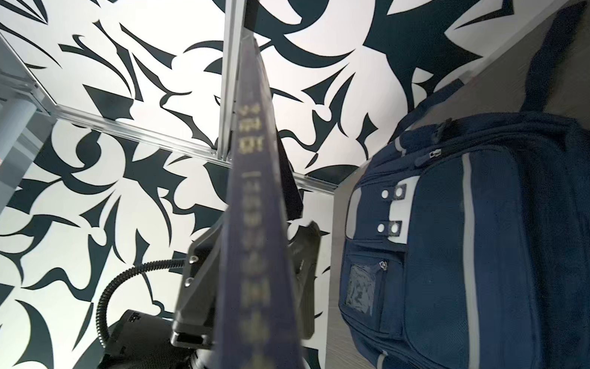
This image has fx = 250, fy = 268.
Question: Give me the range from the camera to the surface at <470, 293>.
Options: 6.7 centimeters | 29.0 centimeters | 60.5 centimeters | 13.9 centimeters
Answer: 29.0 centimeters

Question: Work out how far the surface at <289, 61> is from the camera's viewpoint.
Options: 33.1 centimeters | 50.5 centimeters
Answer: 50.5 centimeters

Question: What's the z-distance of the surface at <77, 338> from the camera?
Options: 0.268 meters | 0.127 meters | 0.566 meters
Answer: 0.566 meters

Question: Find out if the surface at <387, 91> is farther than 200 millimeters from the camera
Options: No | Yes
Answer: Yes

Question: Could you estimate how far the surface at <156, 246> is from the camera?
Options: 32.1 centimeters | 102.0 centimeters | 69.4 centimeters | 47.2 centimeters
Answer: 69.4 centimeters

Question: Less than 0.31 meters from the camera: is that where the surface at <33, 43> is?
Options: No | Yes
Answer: No

